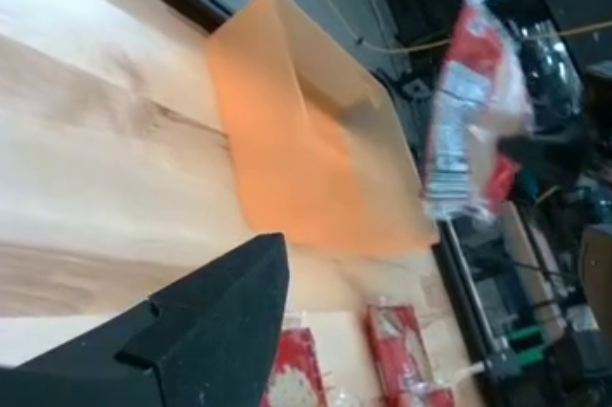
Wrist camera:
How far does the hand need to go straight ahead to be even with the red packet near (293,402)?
14.7 centimetres
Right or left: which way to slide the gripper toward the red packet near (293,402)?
left
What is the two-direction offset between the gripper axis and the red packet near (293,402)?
5.8 centimetres to the left, 17.6 centimetres down
